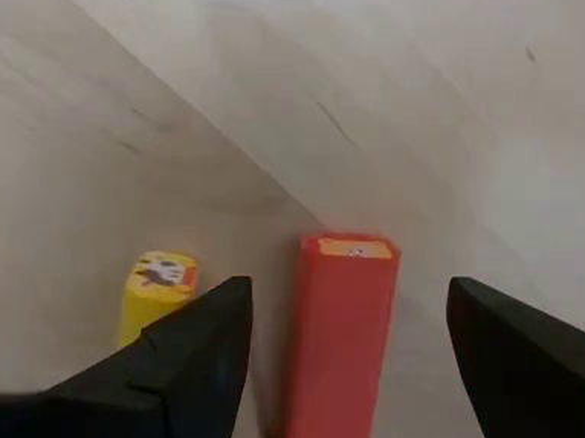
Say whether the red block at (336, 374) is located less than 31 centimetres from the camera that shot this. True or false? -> True
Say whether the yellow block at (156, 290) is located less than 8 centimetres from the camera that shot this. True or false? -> False
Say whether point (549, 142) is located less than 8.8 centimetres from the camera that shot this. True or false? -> False
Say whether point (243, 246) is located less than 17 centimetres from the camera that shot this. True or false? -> True
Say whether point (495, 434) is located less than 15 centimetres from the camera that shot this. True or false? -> True
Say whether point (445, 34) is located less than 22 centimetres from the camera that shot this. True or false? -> True
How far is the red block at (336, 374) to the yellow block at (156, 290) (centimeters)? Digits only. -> 5.3
